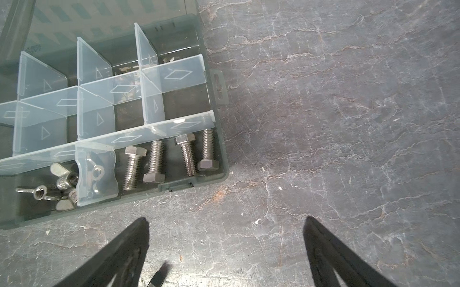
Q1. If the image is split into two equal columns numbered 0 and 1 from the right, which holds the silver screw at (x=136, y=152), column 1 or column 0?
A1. column 1

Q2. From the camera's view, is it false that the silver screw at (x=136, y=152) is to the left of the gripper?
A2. no

